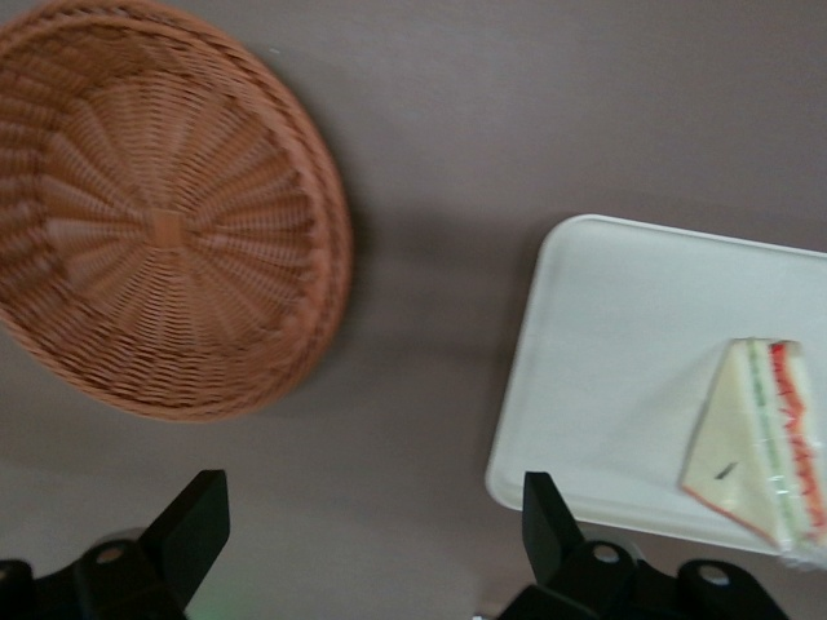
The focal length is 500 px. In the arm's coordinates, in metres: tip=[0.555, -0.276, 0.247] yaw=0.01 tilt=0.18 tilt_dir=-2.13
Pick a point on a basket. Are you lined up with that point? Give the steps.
Basket: pixel (176, 244)
Where the gripper would land: (429, 285)
Offset right in the picture ≈ -0.197 m
Offset up in the picture ≈ 0.035 m
Picture right, in the arm's axes = (cos(yaw), sin(yaw)) = (cos(0.01), sin(0.01)) = (1.000, 0.010)
Picture up, in the arm's axes = (-sin(yaw), cos(yaw)) = (-0.010, 1.000)
Move = offset right * picture right + offset up * picture up = -0.197 * (1.000, 0.010) + 0.035 * (-0.010, 1.000) = (-0.197, 0.033) m
New position = tip + move = (0.555, -0.276) + (-0.197, 0.033) = (0.358, -0.243) m
Distance to move = sqrt((-0.197)^2 + 0.033^2) = 0.200 m
Lined up (within 0.02 m)? 0.200 >= 0.02, so no
